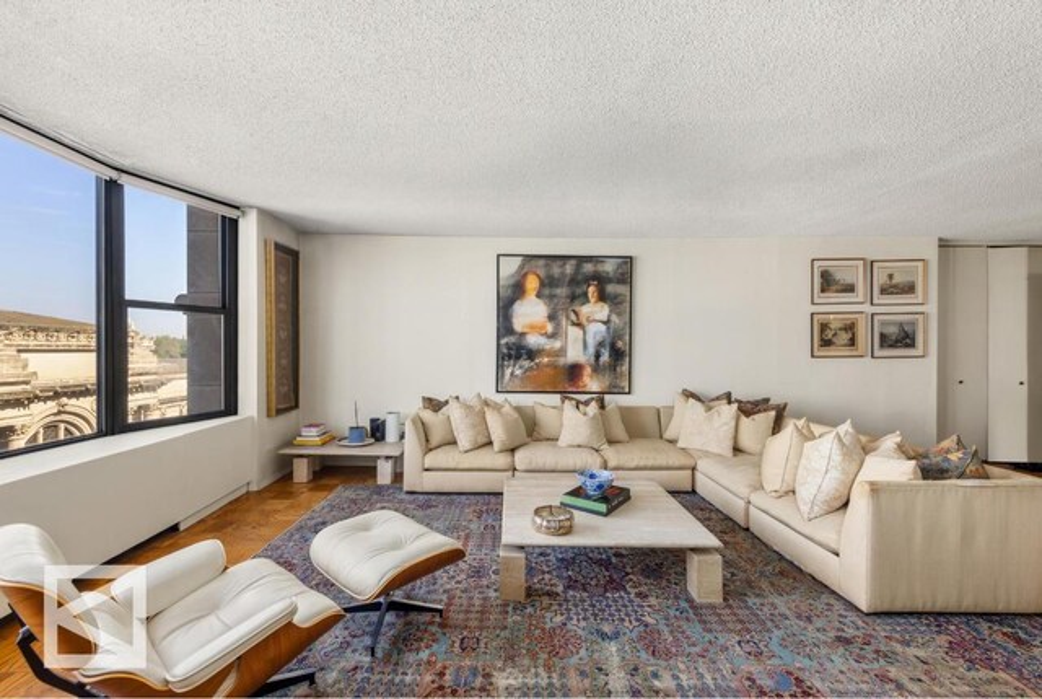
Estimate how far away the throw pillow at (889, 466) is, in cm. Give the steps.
Opposite edges: (856, 475), (921, 475)
True span: about 34.4 cm
Span in pixels = 921 - 856 = 65 px
Focal length: about 420 px
Distance = focal length * true span / span in pixels = 420 * 34.4 / 65 = 222.3 cm
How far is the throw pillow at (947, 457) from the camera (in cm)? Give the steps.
Opposite edges: (915, 459), (981, 457)
True span: about 34.5 cm
Span in pixels = sqrt((981 - 915)^2 + (459 - 457)^2) = 66 px
Distance = focal length * true span / span in pixels = 420 * 34.5 / 66 = 219.5 cm
